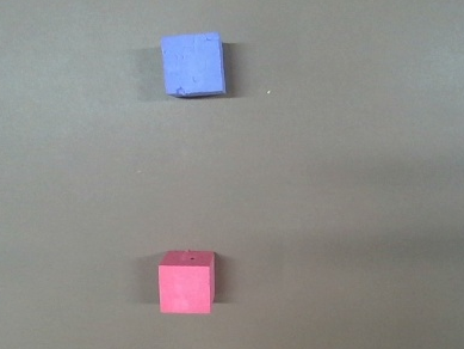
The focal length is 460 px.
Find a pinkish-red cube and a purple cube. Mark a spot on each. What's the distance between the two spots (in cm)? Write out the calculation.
Pinkish-red cube: pixel (185, 270), depth ≈ 53.5 cm
Purple cube: pixel (193, 57), depth ≈ 48.1 cm
Gap in the image plane ≈ 22.7 cm
Depth gap = 53.5 − 48.1 = 5.4 cm
Total distance = √(gap in the image plane² + depth gap²) = √(22.7² + 5.4²) = 23.3 cm
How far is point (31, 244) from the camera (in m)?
0.592
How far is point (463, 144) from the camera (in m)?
0.553
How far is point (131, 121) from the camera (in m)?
0.555
